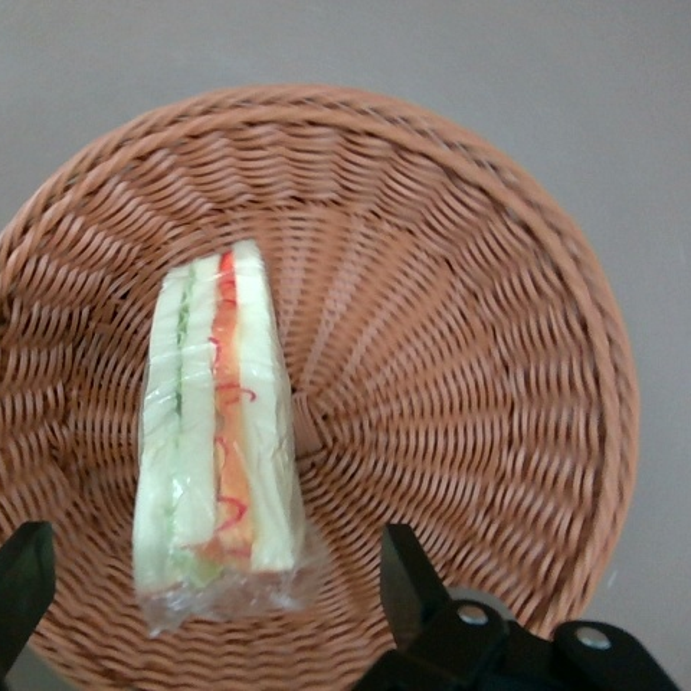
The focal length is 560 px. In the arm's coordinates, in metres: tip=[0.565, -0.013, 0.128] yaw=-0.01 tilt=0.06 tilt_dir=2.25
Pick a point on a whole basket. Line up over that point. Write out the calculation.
Whole basket: at (455, 346)
Where the gripper would land: (225, 515)
Gap right in the image ≈ 0.102 m
Gap up in the image ≈ 0.041 m
Image right, in the arm's axes = (cos(yaw), sin(yaw)) = (cos(-0.01), sin(-0.01)) = (1.000, -0.010)
Image up, in the arm's axes = (-sin(yaw), cos(yaw)) = (0.010, 1.000)
Move = gap right * image right + gap up * image up = 0.102 * (1.000, -0.010) + 0.041 * (0.010, 1.000) = (0.102, 0.040) m
New position = tip + move = (0.565, -0.013) + (0.102, 0.040) = (0.667, 0.027) m
Distance to move = sqrt(0.102^2 + 0.040^2) = 0.110 m
Already lined up (within 0.02 m)? 0.110 >= 0.02, so no
